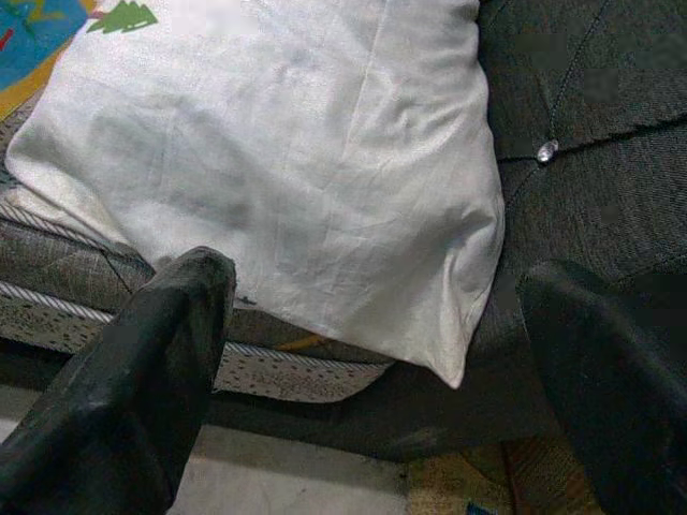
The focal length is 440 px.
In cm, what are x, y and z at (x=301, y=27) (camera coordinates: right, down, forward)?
(-2.8, -15.2, 29.5)

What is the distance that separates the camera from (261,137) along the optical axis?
272mm

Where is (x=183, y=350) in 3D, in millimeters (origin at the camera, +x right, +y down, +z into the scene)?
(-25, 15, 70)

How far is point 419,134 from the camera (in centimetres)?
29.2

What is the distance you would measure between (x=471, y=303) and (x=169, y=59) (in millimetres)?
264

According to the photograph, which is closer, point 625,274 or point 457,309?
point 625,274

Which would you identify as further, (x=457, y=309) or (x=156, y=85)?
(x=457, y=309)

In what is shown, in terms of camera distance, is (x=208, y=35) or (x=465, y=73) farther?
(x=465, y=73)

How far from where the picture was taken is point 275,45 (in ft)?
0.937

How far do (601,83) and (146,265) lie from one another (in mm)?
349

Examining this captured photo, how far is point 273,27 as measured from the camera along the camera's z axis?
0.954 feet

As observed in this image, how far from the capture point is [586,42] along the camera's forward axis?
32.2 cm

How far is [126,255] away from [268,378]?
0.673ft

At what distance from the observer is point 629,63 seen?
10.97 inches

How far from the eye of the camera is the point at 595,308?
7.4 cm

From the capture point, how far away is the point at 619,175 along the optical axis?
25.9cm

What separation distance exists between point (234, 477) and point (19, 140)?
559 millimetres

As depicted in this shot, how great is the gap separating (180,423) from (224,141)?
22.8 centimetres

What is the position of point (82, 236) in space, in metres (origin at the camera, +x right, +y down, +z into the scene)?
(-0.191, -0.012, 0.320)

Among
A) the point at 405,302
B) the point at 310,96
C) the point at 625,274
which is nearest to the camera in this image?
the point at 625,274

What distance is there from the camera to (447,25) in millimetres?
371

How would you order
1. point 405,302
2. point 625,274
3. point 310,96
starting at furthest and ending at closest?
1. point 405,302
2. point 310,96
3. point 625,274

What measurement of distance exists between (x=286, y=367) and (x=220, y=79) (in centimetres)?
26.9
